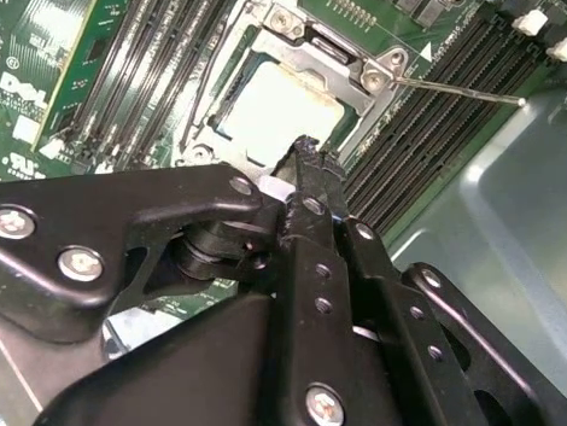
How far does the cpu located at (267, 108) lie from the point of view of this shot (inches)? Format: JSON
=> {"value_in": 8.1}
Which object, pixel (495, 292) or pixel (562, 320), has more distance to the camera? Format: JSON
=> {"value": "pixel (495, 292)"}
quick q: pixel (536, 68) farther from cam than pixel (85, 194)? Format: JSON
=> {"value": true}
